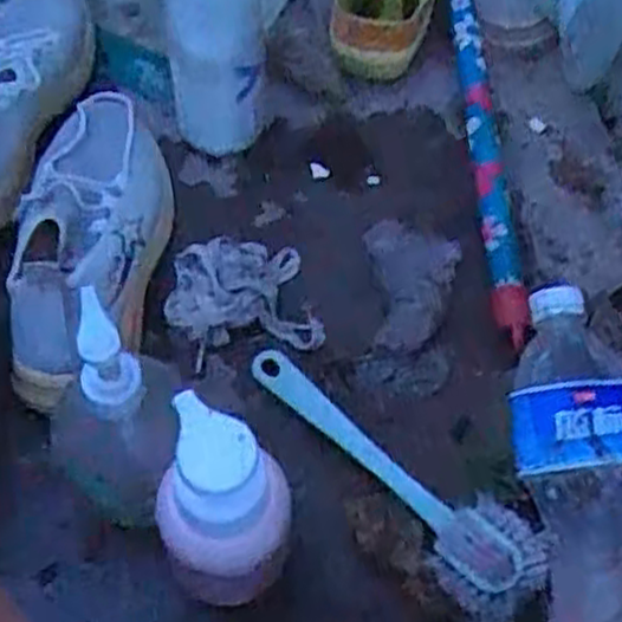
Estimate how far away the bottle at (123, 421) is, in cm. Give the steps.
Edge pixels: (85, 287), (148, 527)
Real size: about 13.0 cm
Size in the image = sqrt((148 - 85)^2 + (527 - 287)^2) = 248 px
Focal length: about 920 px
Distance = focal length * real size / size in the image = 920 * 13.0 / 248 = 48.2 cm
